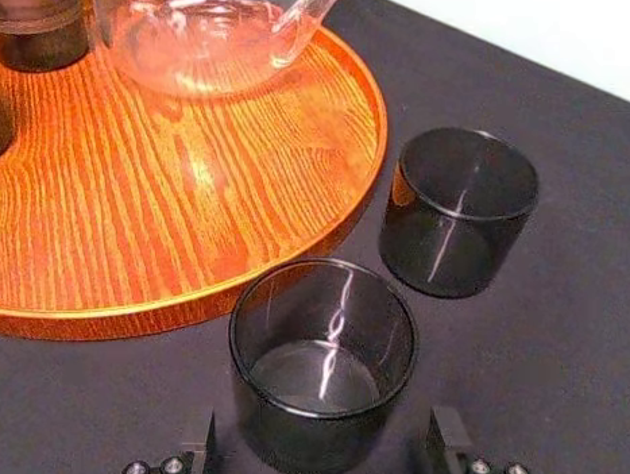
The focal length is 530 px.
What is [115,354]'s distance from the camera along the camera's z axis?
23.2 centimetres

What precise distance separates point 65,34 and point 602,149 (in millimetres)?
373

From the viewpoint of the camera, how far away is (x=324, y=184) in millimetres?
316

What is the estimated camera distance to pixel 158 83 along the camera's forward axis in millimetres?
347

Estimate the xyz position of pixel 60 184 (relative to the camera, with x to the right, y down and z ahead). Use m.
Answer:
(-0.146, -0.030, 0.301)

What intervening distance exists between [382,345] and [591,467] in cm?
9.8

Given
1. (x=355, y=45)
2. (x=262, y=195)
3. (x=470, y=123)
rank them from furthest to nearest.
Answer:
(x=355, y=45) → (x=470, y=123) → (x=262, y=195)

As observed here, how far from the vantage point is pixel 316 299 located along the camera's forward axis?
224 mm

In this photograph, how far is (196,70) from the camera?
338 millimetres

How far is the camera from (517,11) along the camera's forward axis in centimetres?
43.9

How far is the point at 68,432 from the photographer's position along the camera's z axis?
0.21 metres

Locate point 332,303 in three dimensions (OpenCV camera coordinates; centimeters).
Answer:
(0.7, 2.8, 22.5)

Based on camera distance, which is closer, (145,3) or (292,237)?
(292,237)

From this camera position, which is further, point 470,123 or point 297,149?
point 470,123

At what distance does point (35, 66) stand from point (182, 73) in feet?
0.38

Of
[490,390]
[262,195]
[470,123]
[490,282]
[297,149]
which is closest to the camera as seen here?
[490,390]

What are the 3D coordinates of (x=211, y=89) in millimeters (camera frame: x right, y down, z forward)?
(-67, -95, 347)

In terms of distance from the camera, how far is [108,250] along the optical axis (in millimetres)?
270

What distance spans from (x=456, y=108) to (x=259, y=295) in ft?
0.80

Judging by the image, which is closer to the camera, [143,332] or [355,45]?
[143,332]

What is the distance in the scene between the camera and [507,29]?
17.77 inches

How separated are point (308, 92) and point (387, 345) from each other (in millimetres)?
226

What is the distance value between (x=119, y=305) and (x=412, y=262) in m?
0.14
